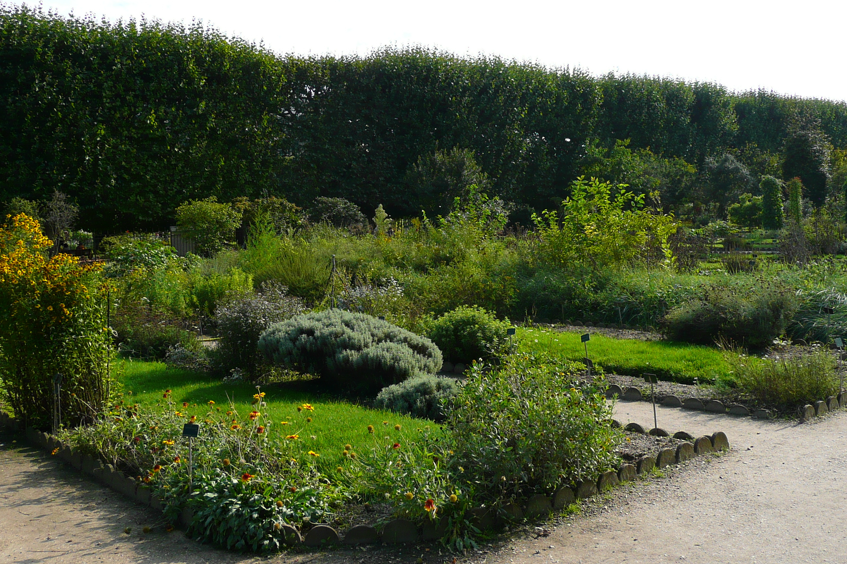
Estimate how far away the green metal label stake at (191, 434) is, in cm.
358.6
